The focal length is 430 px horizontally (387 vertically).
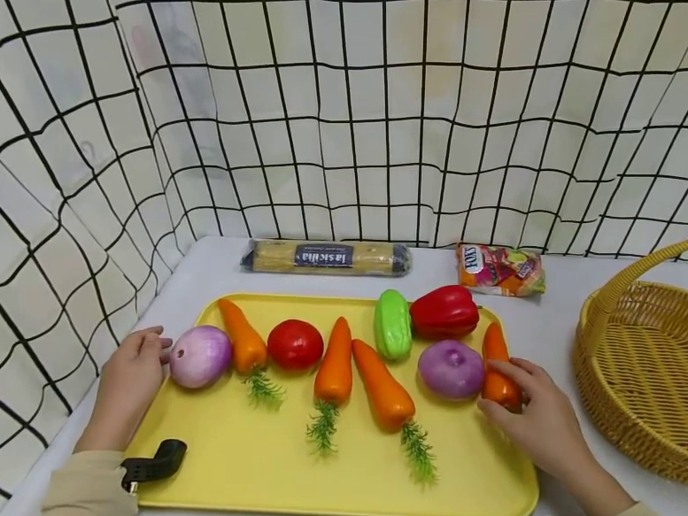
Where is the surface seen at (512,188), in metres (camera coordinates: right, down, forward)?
(0.272, -0.123, 0.669)

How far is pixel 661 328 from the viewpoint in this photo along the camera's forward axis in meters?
0.582

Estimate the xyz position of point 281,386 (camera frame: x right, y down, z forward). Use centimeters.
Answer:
(-7.3, 16.8, 53.1)

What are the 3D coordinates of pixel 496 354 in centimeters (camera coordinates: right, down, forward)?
(19.7, 13.9, 54.8)

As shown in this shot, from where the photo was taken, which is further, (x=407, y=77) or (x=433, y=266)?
(x=433, y=266)

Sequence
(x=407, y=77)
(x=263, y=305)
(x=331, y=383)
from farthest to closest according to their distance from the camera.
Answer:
(x=263, y=305) > (x=407, y=77) > (x=331, y=383)

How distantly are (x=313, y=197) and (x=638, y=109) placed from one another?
1.627 ft

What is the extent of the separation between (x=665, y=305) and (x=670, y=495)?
26.3cm

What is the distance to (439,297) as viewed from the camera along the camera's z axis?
588mm

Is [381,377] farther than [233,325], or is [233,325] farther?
[233,325]

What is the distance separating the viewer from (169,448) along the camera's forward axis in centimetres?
47.3

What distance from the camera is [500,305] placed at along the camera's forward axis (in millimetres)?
649

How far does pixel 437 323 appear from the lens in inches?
22.64

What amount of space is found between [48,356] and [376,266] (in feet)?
1.373

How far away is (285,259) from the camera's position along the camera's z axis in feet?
2.307

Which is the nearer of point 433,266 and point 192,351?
point 192,351

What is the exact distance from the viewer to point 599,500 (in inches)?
14.46

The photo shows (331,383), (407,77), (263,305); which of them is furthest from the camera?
(263,305)

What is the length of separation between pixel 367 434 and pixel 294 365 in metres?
0.124

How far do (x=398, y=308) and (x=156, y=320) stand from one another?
338 millimetres

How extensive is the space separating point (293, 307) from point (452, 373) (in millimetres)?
252

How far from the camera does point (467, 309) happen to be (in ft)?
1.866

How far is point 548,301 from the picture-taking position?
0.651 m
